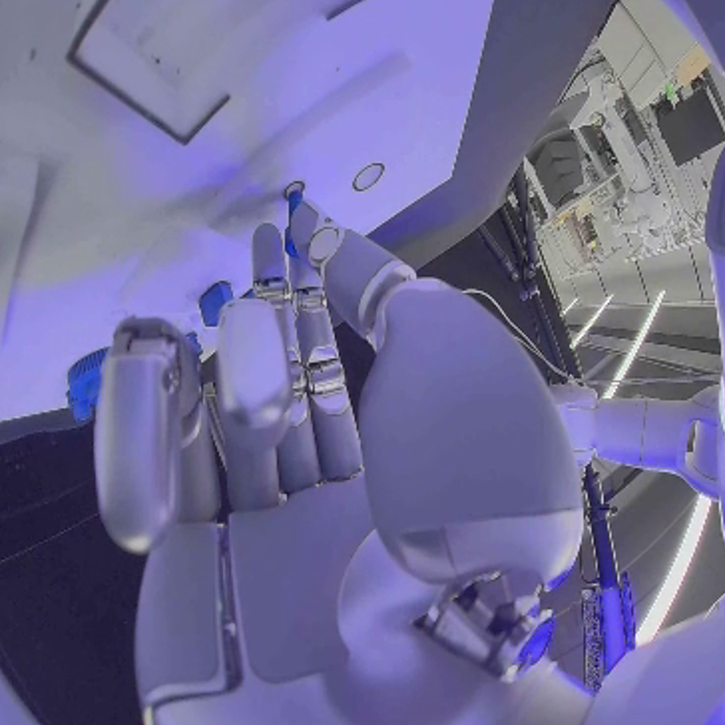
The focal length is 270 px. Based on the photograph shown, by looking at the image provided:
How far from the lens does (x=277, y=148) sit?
9.6 cm

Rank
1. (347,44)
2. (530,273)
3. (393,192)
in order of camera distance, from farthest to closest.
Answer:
1. (530,273)
2. (393,192)
3. (347,44)

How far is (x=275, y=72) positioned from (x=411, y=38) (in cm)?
5.8

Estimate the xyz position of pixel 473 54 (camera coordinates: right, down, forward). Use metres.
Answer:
(0.058, -0.126, 0.095)

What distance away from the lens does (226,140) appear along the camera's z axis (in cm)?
7.9

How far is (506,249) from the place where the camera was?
63.9 cm

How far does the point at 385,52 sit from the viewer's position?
77 mm

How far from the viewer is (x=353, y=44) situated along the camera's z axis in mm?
68

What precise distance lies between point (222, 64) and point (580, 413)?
20.40 inches

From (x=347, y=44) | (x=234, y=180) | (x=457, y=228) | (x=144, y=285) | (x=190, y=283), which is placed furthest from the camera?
(x=457, y=228)

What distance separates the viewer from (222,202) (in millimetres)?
107

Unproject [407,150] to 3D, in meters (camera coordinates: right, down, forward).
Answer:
(0.029, -0.109, 0.150)

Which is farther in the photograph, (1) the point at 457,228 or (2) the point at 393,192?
(1) the point at 457,228

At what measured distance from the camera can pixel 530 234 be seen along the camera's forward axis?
0.54 meters

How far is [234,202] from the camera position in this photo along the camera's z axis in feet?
0.36

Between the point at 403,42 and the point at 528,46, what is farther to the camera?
the point at 528,46

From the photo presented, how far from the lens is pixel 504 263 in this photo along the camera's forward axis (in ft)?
2.03

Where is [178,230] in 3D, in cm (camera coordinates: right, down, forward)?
(-8.8, -4.7, 10.4)

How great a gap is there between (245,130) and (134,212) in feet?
0.18

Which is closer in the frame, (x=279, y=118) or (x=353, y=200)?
(x=279, y=118)

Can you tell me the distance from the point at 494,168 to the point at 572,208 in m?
3.02

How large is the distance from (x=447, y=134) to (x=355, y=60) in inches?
4.35
